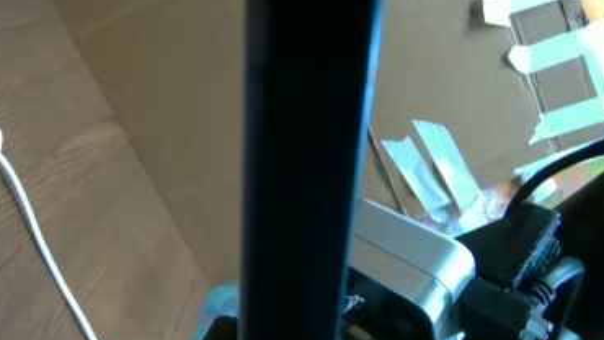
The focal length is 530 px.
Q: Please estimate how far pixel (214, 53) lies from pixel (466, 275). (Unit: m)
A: 0.901 m
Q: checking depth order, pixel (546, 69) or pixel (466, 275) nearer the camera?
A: pixel (466, 275)
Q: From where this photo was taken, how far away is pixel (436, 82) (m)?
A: 1.008 m
